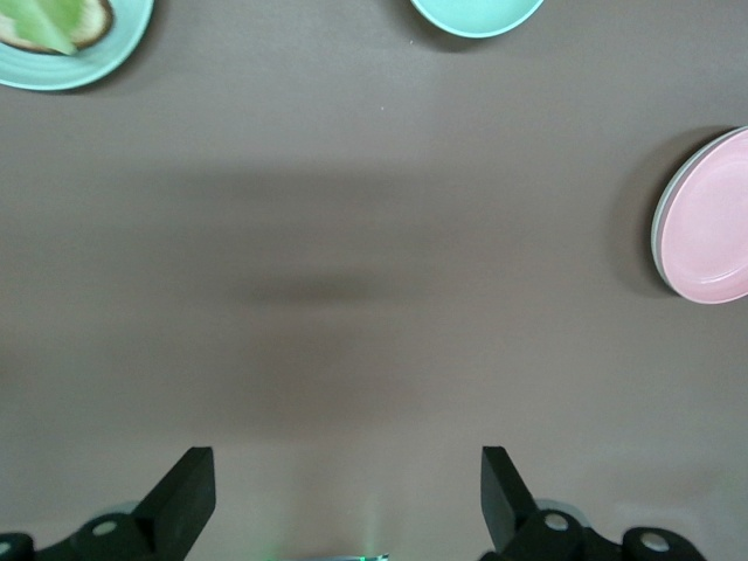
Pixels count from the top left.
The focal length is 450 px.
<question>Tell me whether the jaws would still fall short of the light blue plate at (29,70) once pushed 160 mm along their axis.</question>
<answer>yep</answer>
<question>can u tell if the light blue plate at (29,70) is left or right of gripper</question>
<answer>left</answer>
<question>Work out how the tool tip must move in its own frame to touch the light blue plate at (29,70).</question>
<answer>left: 271 mm, up: 217 mm, forward: 219 mm</answer>
